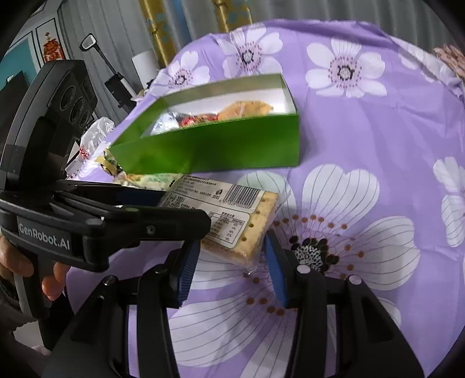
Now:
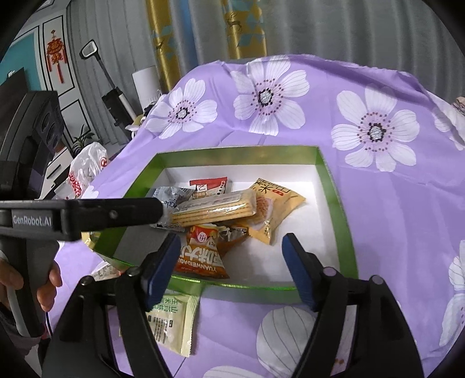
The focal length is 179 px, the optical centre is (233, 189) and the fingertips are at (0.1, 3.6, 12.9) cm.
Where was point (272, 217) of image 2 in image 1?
[244, 113]
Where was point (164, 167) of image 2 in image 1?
[165, 107]
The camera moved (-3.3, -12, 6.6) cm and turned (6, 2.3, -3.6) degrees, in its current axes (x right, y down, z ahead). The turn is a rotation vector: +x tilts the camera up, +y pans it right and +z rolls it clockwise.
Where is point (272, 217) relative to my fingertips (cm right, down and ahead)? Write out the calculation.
Match in image 1: (244, 113)
Lens distortion: too large to triangulate
Depth by eye ≈ 20.8 cm
Right of the camera = (x - centre x) * depth / focal length = (272 - 233) * 20.8 / 179 = 4.5 cm
Down from the camera = (y - centre y) * depth / focal length = (217 - 189) * 20.8 / 179 = 3.3 cm
Offset = (right, down, depth) - fingertips = (4.5, 3.3, 20.8) - (0.1, 3.6, 12.9) = (4.4, -0.3, 7.9) cm
Is that point where the fingertips would close? no
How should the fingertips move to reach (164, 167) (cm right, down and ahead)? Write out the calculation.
Match in image 1: (165, 107)
Lens distortion: too large to triangulate
Depth by eye ≈ 30.5 cm
Right of the camera ≈ -12.6 cm
Down from the camera ≈ -4.1 cm
Offset = (right, down, depth) - fingertips = (-12.6, -4.1, 30.5) - (0.1, 3.6, 12.9) = (-12.7, -7.7, 17.6) cm
Is that point where the fingertips would close? no
